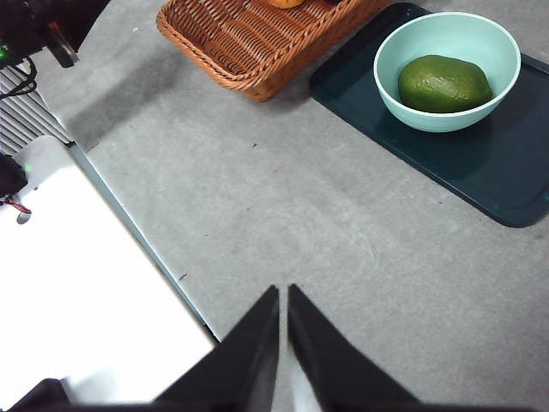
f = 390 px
Input: How far does the camera sit from the dark tray at (506, 164)? No need to be exact.
Output: 34 centimeters
Input: I'd like to know which is nearer the camera: the white box at (78, 293) or the point at (407, 366).
Output: the point at (407, 366)
Input: For this image, determine the depth of the dark green avocado at (445, 83). No need to be exact.
Output: 33 centimeters
